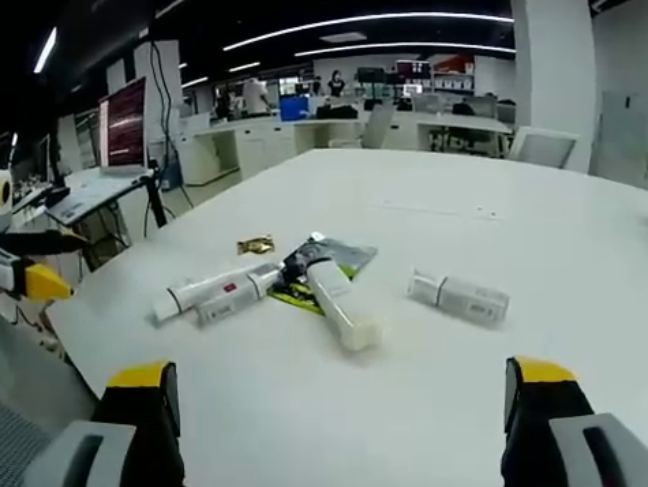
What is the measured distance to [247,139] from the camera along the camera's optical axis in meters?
2.92

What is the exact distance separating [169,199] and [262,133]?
5.292 feet

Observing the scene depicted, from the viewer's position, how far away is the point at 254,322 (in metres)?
0.33

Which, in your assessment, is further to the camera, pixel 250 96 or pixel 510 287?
pixel 250 96

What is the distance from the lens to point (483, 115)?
3.07 m

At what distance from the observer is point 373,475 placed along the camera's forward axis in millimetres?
163

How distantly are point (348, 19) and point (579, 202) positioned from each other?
5164 millimetres

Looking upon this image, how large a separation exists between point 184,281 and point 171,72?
5.19 metres

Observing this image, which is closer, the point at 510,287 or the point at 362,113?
the point at 510,287

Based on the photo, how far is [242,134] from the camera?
2925mm

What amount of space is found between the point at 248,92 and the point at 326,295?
16.792 feet

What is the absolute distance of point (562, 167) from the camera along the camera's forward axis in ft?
3.32

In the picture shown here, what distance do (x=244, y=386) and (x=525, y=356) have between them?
0.29m

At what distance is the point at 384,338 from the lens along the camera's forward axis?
289 mm

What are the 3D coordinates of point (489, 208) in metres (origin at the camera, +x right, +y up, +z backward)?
(0.355, 0.076, -0.547)

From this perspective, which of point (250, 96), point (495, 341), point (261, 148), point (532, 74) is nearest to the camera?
point (495, 341)

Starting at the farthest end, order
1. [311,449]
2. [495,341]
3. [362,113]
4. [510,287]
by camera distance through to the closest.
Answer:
[362,113] → [510,287] → [495,341] → [311,449]

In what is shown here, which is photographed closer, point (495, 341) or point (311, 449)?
point (311, 449)

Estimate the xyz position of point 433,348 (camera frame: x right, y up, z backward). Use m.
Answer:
(0.110, -0.109, -0.267)

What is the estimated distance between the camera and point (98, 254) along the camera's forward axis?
195.5cm

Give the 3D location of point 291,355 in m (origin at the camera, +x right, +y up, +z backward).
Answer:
(-0.035, -0.116, -0.283)

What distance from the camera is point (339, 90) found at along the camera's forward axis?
5402 mm

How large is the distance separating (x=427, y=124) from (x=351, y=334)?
2420 mm
